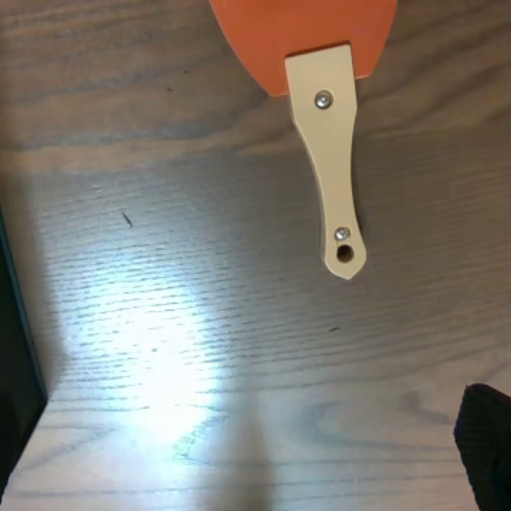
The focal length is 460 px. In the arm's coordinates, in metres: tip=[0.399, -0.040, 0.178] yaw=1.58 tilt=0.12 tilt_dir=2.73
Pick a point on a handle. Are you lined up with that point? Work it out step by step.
Handle: pixel (318, 70)
Where the gripper would land: (221, 210)
Offset right in the image ≈ 0.049 m
Offset up in the image ≈ 0.079 m
Image right, in the arm's axes = (cos(yaw), sin(yaw)) = (cos(1.58), sin(1.58)) = (-0.009, 1.000)
Image up, in the arm's axes = (-sin(yaw), cos(yaw)) = (-1.000, -0.009)
Move = offset right * image right + offset up * image up = 0.049 * (-0.009, 1.000) + 0.079 * (-1.000, -0.009) = (-0.079, 0.048) m
New position = tip + move = (0.399, -0.040) + (-0.079, 0.048) = (0.320, 0.008) m
Distance to move = sqrt((-0.079)^2 + 0.048^2) = 0.092 m
Lined up (within 0.02 m)? 0.092 >= 0.02, so no
